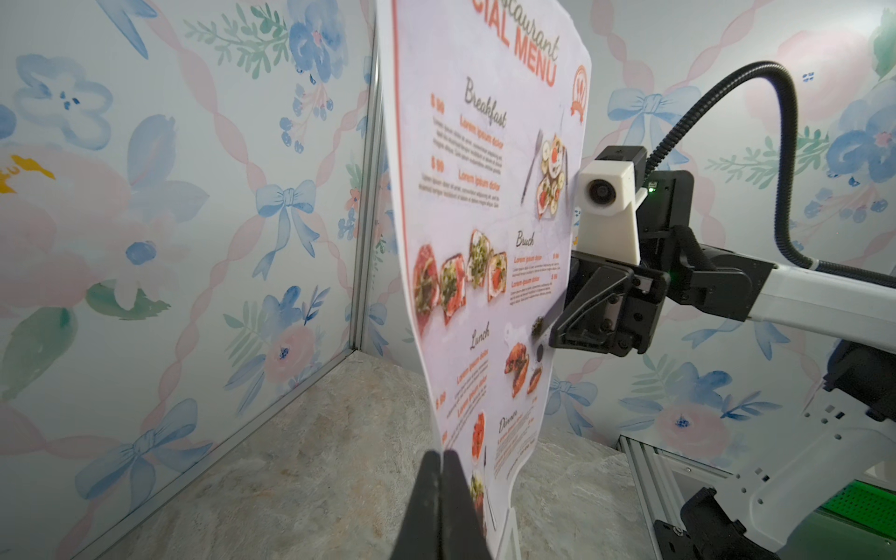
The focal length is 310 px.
* **fingertip-to-menu near (x=483, y=65) lateral offset:** 1.4 centimeters right
* **forward reach from the jaw tips to the menu near (x=483, y=65):** 6.4 centimeters
